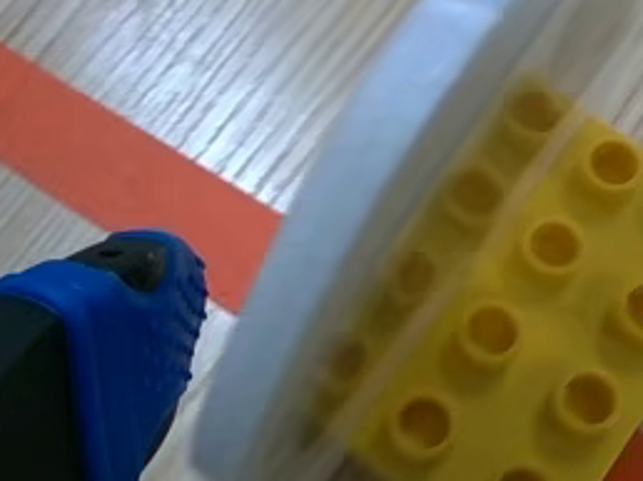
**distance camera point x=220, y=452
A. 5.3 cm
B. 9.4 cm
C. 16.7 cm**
B. 9.4 cm

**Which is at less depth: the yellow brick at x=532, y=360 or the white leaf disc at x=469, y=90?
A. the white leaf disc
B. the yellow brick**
A. the white leaf disc

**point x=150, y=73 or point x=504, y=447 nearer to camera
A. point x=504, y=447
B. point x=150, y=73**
A. point x=504, y=447

